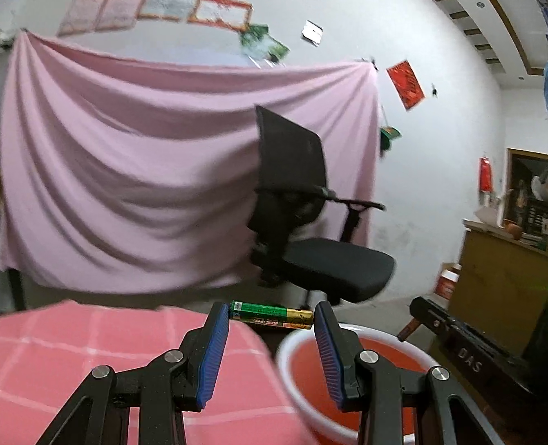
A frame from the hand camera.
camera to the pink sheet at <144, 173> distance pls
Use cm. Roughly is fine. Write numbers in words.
Eighty-six centimetres

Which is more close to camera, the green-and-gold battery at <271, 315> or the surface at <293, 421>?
The green-and-gold battery at <271, 315>

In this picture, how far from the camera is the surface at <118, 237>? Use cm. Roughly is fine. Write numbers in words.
Eighty-four centimetres

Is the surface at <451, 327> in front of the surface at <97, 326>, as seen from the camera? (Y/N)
Y

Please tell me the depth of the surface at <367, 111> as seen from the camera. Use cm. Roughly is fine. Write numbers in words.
One hundred twenty-three centimetres

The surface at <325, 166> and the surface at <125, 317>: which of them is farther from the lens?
The surface at <325, 166>

